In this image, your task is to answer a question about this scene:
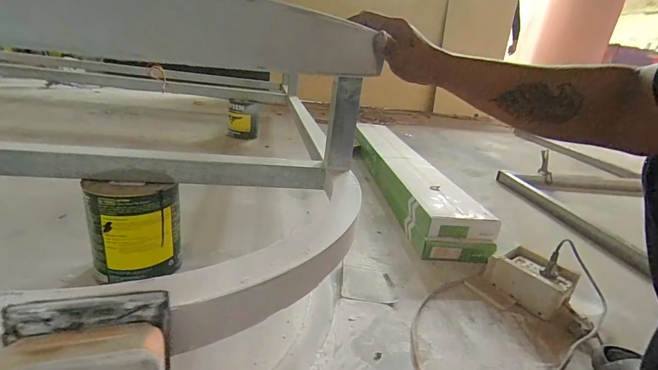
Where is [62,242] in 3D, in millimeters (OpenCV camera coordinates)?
(-594, 127, 732)

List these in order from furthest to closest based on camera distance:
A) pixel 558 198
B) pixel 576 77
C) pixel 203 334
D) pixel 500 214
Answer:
1. pixel 558 198
2. pixel 500 214
3. pixel 576 77
4. pixel 203 334

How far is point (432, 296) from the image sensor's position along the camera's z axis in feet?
2.382

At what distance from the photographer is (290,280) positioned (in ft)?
1.190

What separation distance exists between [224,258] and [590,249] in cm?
108.3

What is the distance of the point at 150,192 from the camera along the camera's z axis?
0.611 metres

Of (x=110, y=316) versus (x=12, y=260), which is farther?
(x=12, y=260)

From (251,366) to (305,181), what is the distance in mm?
351

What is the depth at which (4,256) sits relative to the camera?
694 millimetres

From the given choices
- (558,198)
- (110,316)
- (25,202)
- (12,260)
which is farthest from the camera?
(558,198)

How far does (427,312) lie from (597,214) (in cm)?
107.0

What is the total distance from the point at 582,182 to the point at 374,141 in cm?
101.1

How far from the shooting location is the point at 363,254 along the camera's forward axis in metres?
0.856

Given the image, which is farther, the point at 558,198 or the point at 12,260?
the point at 558,198

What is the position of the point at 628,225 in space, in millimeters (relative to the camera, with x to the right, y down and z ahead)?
(1108, 148, 1218)

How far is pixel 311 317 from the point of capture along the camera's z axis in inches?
24.75

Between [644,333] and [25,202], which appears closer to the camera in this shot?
[644,333]

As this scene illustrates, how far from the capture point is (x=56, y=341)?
0.225 m

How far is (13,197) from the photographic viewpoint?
0.794 meters

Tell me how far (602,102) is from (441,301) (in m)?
0.493

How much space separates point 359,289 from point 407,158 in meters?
0.747

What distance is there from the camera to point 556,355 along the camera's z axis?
2.032 feet

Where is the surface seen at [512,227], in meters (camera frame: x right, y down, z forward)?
(0.643, 0.149, 1.154)
